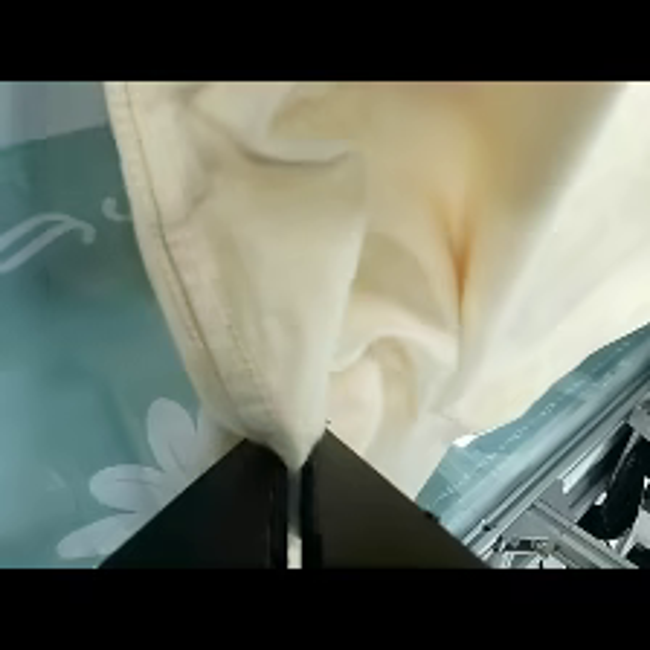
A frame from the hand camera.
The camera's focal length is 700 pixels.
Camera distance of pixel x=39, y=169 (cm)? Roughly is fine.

13

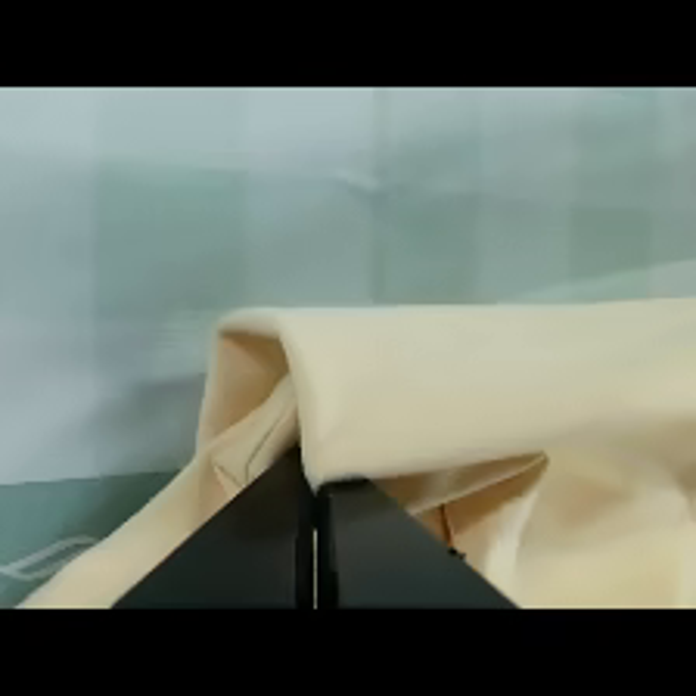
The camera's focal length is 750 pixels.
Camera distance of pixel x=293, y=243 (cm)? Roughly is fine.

21

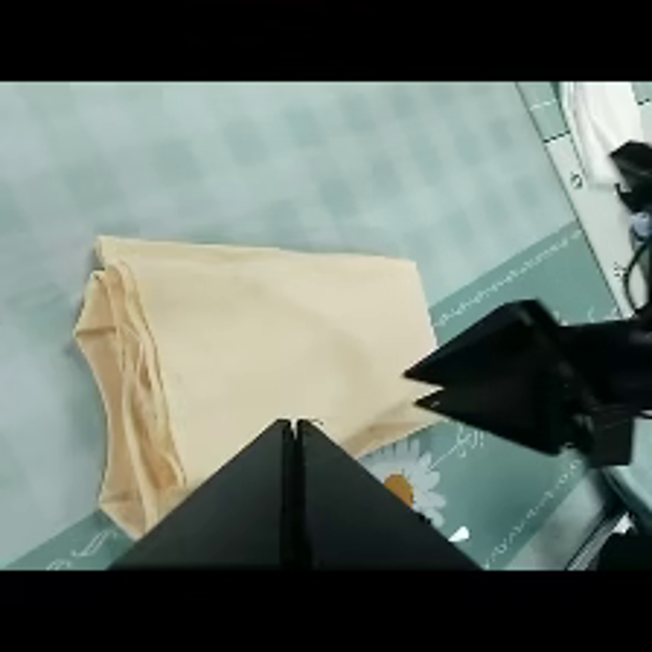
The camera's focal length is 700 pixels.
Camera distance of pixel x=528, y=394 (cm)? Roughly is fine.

43

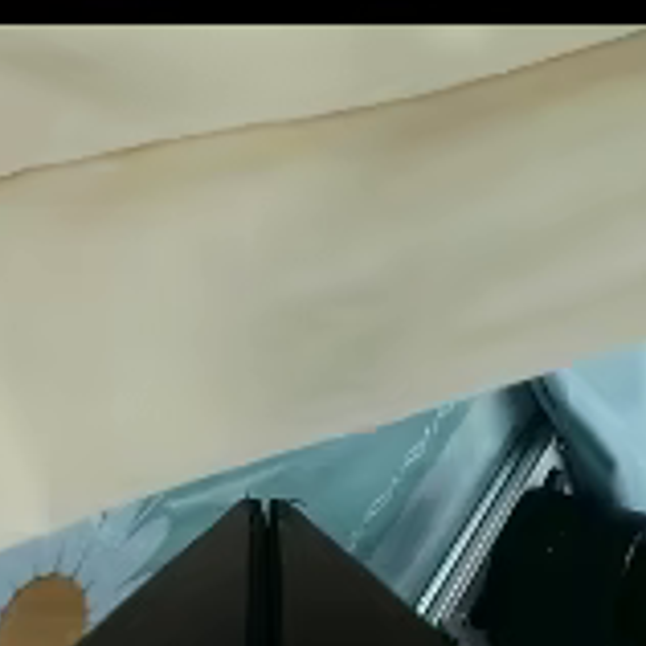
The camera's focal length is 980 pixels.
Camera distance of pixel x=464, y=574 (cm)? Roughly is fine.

52

